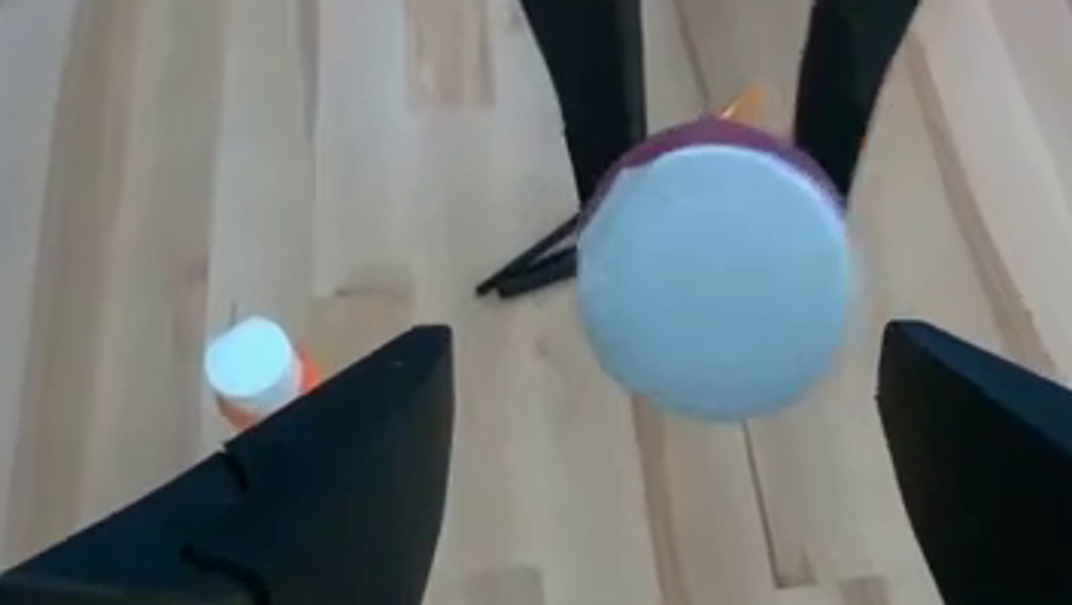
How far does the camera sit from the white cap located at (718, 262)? 9.6 centimeters
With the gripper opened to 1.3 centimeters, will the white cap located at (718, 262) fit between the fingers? no
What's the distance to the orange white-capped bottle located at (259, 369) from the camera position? 31.2 centimeters
